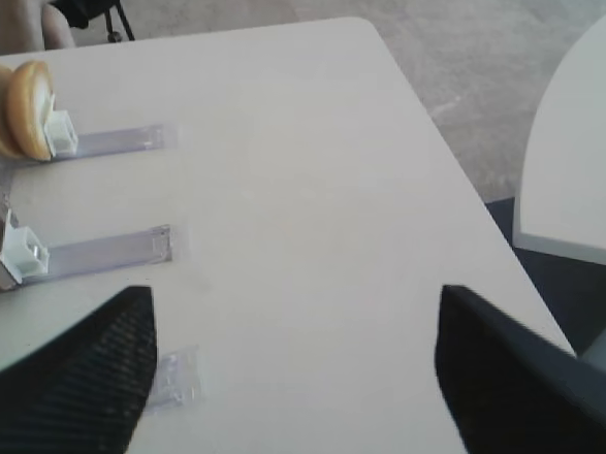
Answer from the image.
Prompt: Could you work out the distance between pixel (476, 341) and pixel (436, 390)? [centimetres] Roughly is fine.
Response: ~29 centimetres.

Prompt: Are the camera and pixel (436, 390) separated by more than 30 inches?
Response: No.

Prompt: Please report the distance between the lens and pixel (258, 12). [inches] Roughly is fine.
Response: ~90 inches.

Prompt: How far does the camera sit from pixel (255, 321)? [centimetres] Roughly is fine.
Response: ~39 centimetres.

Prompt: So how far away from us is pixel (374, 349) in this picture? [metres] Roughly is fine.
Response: ~0.38 metres.

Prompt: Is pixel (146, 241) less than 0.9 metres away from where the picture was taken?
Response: Yes.

